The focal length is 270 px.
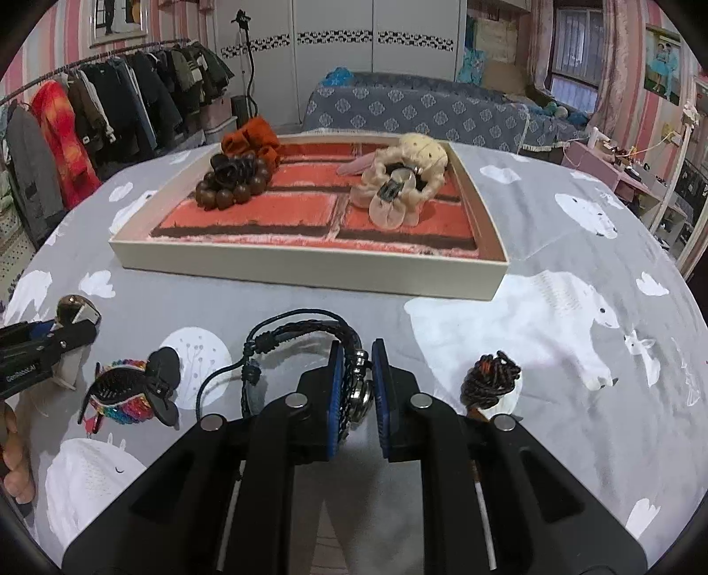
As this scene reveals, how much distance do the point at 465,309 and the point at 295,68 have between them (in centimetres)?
359.4

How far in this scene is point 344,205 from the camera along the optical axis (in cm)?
25.7

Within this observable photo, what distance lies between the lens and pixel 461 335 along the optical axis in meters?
0.155

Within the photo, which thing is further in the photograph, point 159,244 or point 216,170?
point 216,170

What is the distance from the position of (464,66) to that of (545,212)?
11.553 ft

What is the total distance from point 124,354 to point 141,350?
1.9cm

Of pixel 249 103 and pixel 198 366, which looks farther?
pixel 249 103

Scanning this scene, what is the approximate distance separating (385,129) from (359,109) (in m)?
0.182

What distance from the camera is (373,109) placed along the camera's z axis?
4.132 feet

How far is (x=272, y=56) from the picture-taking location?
93.65 inches

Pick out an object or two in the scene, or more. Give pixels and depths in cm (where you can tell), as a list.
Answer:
- black braided bracelet (305, 329)
- cream scrunchie (409, 185): 23.6 cm
- orange scrunchie (252, 135): 30.2 cm
- dark coiled hair tie (491, 381)
- brown bead bracelet (230, 190)
- cream tray (310, 272): 17.4 cm

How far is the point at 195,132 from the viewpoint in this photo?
1921 millimetres

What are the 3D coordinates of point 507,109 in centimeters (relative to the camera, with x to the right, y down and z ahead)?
(89.9, -100.3, 117.8)

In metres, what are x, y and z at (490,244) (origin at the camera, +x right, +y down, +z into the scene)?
(0.100, -0.027, 0.182)

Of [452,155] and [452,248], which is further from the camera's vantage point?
[452,155]

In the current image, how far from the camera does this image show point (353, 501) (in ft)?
0.307

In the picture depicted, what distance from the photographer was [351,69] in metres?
2.562

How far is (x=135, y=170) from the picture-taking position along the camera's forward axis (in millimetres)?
401
